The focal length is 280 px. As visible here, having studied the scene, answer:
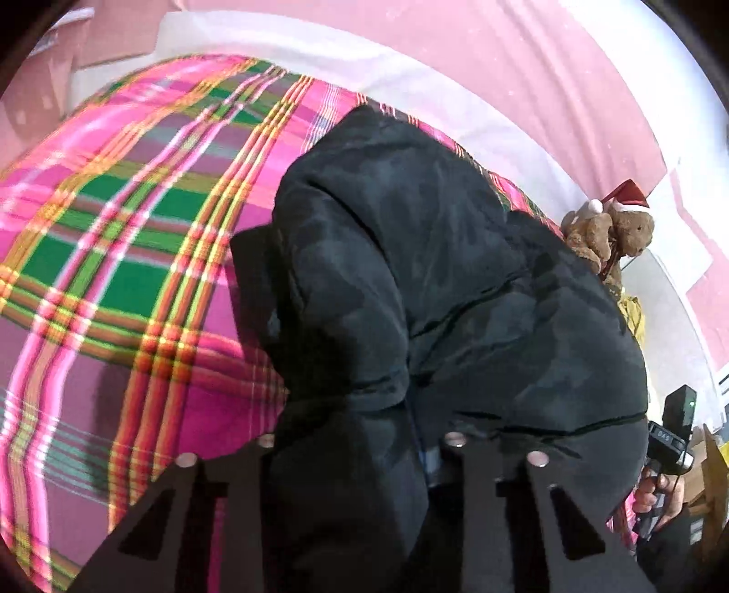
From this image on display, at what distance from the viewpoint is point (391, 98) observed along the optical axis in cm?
54.1

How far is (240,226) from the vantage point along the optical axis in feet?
0.57

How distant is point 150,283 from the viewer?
12.1 cm

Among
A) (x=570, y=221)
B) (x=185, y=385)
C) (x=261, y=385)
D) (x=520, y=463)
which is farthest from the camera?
(x=570, y=221)

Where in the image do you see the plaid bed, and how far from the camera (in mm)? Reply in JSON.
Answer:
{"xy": [137, 237], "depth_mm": 129}

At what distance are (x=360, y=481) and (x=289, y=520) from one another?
0.079ft

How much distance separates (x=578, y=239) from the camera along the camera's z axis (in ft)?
2.23

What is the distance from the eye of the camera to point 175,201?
0.519 ft

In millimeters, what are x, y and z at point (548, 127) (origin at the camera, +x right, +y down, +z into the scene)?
(548, -540, 541)

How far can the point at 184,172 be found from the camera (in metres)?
0.18

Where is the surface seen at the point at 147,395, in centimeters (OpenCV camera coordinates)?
(-9.4, 3.6, 9.4)

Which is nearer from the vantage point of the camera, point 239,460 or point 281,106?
point 239,460

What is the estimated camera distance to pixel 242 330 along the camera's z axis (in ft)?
0.45

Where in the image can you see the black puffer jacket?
(433,283)

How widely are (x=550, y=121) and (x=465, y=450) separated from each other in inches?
35.71

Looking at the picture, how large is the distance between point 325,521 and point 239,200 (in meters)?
0.21

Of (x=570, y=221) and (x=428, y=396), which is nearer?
(x=428, y=396)

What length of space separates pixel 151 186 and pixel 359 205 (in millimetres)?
168

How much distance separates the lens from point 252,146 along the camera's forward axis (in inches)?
9.41
